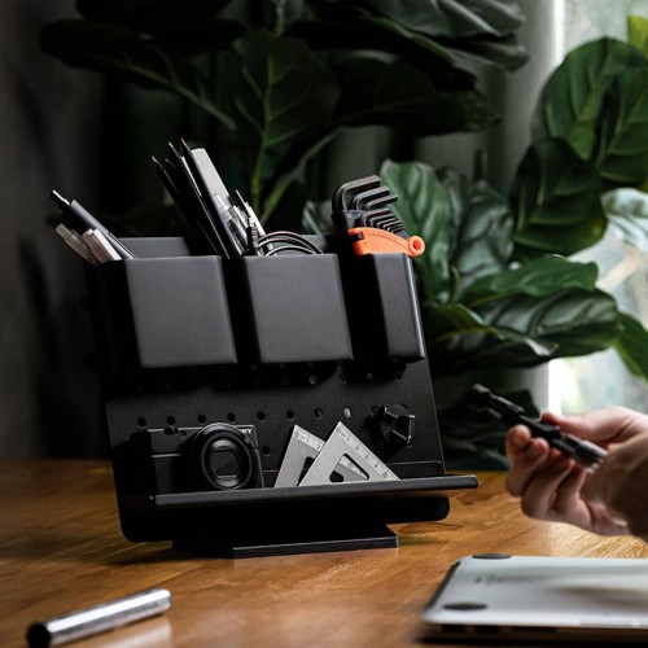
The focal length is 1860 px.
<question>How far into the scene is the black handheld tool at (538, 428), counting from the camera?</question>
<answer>~1.46m</answer>
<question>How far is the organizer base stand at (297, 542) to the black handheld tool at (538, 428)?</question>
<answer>~0.26m</answer>
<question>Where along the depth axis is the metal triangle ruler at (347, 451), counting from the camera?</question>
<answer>~1.63m</answer>
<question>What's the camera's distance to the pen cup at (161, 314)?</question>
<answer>~1.59m</answer>
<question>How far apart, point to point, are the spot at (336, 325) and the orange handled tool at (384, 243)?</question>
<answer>~0.10m</answer>
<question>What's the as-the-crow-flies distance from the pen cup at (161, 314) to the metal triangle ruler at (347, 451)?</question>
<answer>~0.20m</answer>
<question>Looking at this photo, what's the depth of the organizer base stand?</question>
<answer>~1.61m</answer>
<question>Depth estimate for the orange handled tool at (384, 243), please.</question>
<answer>~1.70m</answer>
